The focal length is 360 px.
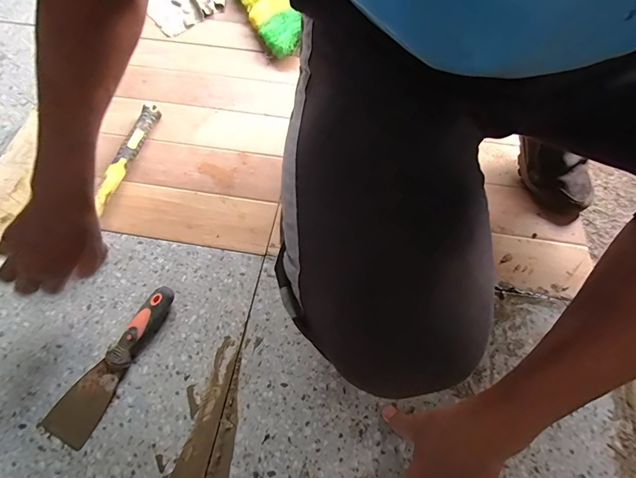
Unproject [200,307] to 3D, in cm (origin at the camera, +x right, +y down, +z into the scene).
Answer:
(-16.8, 9.7, 51.0)

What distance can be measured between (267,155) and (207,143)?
0.115 metres

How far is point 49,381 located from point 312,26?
1.751 ft

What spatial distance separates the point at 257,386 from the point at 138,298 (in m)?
0.216

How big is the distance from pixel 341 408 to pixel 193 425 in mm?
182

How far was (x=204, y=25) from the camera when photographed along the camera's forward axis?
2.771 feet

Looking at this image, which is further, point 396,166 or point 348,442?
point 348,442

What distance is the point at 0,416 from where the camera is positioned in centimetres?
43.6

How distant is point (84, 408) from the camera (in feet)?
1.442

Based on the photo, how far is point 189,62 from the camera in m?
0.767

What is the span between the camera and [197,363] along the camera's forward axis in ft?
1.550

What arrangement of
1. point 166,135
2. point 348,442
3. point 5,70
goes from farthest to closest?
point 5,70 > point 166,135 > point 348,442

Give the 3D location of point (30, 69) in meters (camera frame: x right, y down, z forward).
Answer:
(-0.608, -0.357, 0.755)

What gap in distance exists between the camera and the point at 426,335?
249 millimetres

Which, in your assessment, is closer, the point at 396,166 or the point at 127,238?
the point at 396,166

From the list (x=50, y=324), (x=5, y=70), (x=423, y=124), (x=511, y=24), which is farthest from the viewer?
(x=5, y=70)

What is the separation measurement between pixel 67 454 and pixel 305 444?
27.9cm

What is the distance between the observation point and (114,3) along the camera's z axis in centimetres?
35.0

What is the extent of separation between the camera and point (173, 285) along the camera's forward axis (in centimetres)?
52.3

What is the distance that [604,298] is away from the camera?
0.284 metres

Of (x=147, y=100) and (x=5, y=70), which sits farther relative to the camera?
(x=5, y=70)

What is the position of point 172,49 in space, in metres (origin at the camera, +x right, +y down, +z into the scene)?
(-0.316, -0.412, 0.776)

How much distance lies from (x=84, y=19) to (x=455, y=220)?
0.389m
